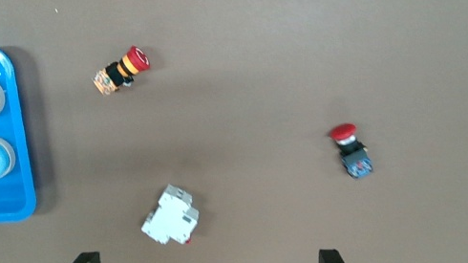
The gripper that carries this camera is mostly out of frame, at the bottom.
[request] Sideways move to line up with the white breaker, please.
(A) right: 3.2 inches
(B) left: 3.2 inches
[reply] (B)
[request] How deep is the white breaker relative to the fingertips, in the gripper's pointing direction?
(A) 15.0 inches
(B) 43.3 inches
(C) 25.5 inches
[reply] (A)
